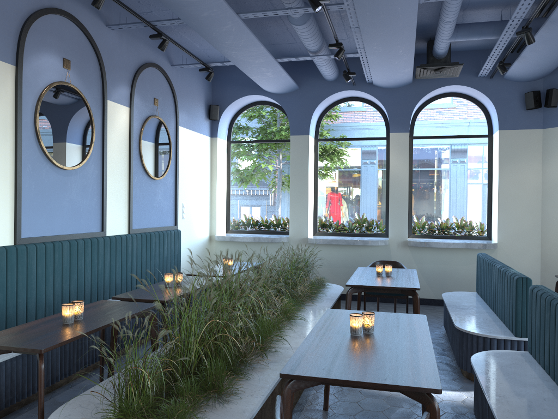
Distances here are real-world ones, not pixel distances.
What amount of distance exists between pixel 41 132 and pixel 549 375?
448 cm

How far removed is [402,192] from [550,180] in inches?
81.7

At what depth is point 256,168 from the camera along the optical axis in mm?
8694

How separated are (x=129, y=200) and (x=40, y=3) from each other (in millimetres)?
2320

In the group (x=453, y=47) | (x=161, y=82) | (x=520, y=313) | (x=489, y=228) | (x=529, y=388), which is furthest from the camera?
(x=489, y=228)

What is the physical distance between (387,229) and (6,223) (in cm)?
578

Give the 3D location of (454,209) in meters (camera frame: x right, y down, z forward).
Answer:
(2.86, 0.00, 7.86)

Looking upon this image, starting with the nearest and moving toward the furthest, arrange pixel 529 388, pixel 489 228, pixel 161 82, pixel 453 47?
pixel 529 388 < pixel 161 82 < pixel 453 47 < pixel 489 228

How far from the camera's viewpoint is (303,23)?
541 centimetres

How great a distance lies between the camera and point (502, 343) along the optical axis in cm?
403

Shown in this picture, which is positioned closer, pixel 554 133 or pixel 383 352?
pixel 383 352

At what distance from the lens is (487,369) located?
318cm

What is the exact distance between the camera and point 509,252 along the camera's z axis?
7206mm

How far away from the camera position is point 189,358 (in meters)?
2.72

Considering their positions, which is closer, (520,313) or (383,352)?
(383,352)

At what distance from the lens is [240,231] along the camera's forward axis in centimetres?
876

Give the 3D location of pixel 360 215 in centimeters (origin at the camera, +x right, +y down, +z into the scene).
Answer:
(139, 11, 824)

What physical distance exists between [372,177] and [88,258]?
4893 millimetres

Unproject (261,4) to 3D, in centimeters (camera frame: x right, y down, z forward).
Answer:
(-21, -243, 573)

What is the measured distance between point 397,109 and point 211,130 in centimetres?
314

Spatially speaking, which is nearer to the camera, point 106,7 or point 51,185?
point 51,185

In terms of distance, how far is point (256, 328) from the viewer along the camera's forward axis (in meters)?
3.66

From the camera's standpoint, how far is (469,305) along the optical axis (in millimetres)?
5249
